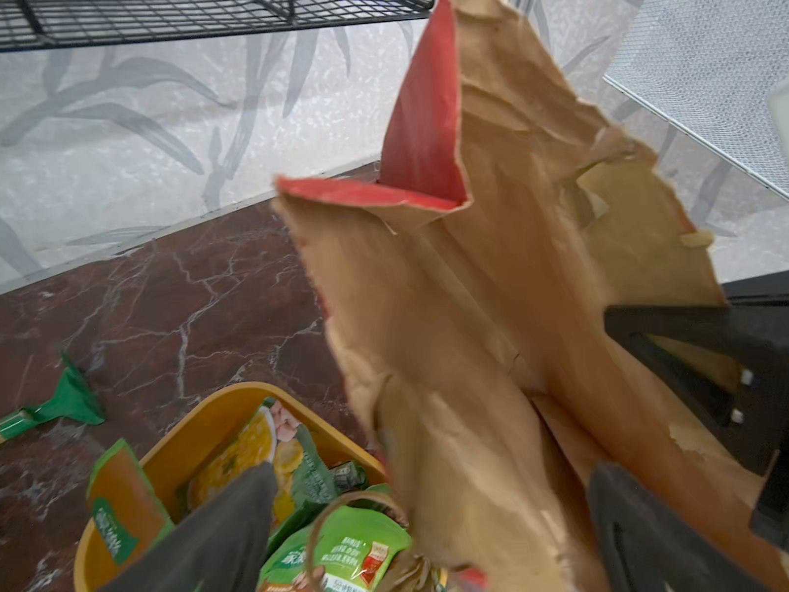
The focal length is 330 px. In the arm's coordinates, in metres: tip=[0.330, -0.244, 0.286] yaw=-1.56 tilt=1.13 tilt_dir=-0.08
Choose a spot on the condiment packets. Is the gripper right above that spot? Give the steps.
Condiment packets: pixel (347, 548)
Spot straight below the gripper: (377, 532)
Error right in the picture ≈ -0.021 m
Error up in the picture ≈ -0.010 m
Picture right, in the arm's axes = (cos(yaw), sin(yaw)) = (cos(-1.56), sin(-1.56)) = (0.011, -1.000)
Picture up, in the arm's axes = (-sin(yaw), cos(yaw)) = (1.000, 0.011)
Move = error right * picture right + error up * picture up = -0.021 * (0.011, -1.000) + (-0.010) * (1.000, 0.011) = (-0.010, 0.021) m
Goal = tip + move = (0.330, -0.244) + (-0.010, 0.021) = (0.320, -0.223) m
Distance to move = sqrt((-0.010)^2 + 0.021^2) = 0.023 m
Lined up (within 0.02 m)? 0.023 >= 0.02, so no
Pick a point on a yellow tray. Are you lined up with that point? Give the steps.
Yellow tray: pixel (201, 436)
Spot straight below the gripper: (377, 532)
Error right in the picture ≈ -0.158 m
Error up in the picture ≈ 0.066 m
Picture right, in the arm's axes = (cos(yaw), sin(yaw)) = (cos(-1.56), sin(-1.56)) = (0.011, -1.000)
Picture up, in the arm's axes = (-sin(yaw), cos(yaw)) = (1.000, 0.011)
Move = error right * picture right + error up * picture up = -0.158 * (0.011, -1.000) + 0.066 * (1.000, 0.011) = (0.064, 0.159) m
Goal = tip + move = (0.330, -0.244) + (0.064, 0.159) = (0.394, -0.085) m
Distance to move = sqrt(0.064^2 + 0.159^2) = 0.171 m
Lined up (within 0.02 m)? 0.171 >= 0.02, so no
